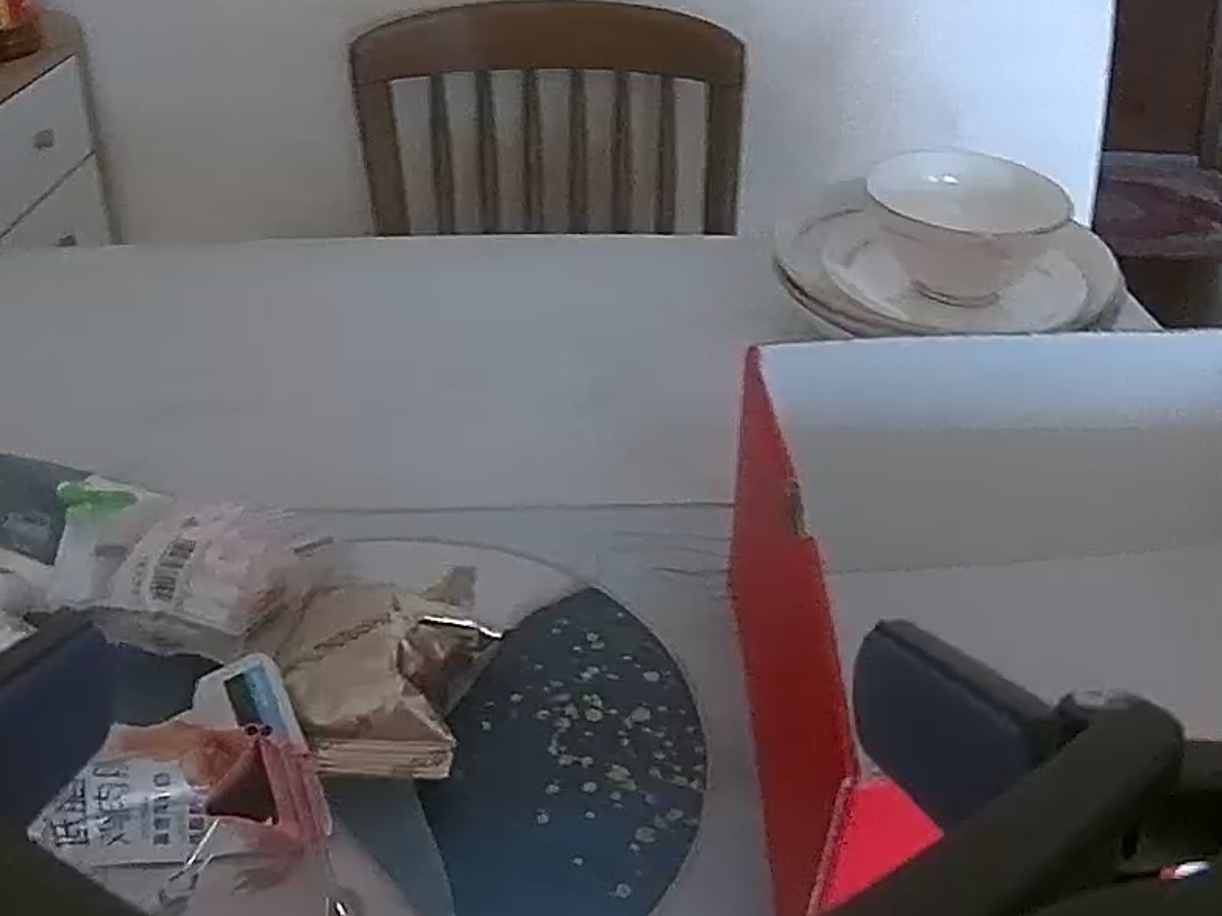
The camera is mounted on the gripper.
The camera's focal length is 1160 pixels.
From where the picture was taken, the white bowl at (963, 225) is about 58.1 centimetres away.
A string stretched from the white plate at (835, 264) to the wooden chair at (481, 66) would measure 76.1 centimetres.
